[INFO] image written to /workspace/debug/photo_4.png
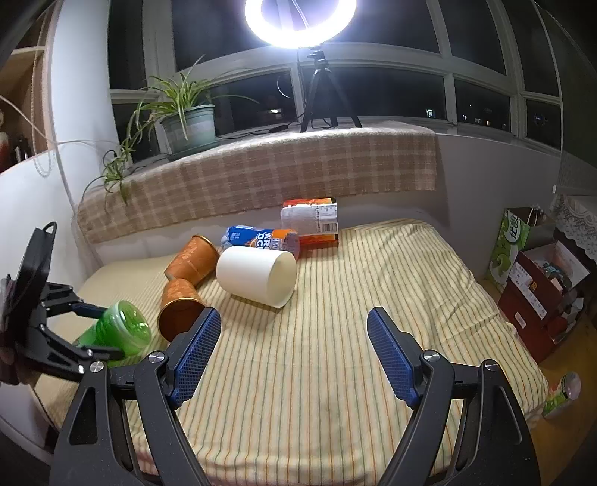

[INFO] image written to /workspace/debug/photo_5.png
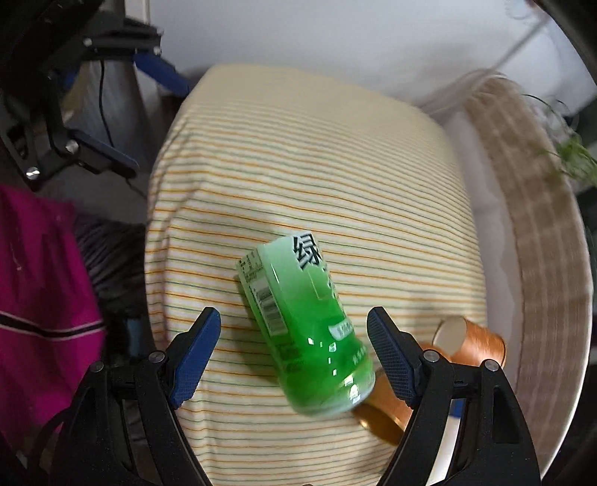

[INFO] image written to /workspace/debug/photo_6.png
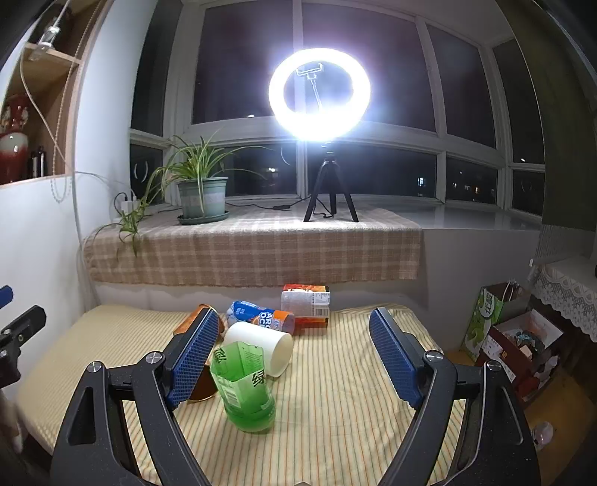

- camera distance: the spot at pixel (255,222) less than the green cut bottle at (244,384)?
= No
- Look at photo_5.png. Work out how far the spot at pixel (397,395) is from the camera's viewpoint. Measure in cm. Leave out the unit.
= 7.0
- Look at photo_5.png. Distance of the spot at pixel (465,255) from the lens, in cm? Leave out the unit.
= 26.0
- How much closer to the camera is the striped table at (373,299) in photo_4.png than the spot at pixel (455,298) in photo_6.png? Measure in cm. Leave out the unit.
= 27.4
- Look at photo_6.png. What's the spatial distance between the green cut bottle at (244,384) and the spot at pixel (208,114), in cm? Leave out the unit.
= 131.2
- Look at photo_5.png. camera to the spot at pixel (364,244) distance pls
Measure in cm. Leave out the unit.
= 21.5
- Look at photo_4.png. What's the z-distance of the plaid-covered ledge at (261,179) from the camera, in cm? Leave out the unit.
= 42.2
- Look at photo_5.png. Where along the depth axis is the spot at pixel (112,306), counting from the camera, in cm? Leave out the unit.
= 24.8
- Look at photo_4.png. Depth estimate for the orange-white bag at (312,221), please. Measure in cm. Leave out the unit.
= 37.2
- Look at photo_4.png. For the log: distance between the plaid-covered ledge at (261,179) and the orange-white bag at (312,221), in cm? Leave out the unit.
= 13.5
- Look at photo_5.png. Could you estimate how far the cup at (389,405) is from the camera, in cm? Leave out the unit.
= 12.6
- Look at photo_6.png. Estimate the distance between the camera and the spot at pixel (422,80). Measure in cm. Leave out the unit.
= 102.4
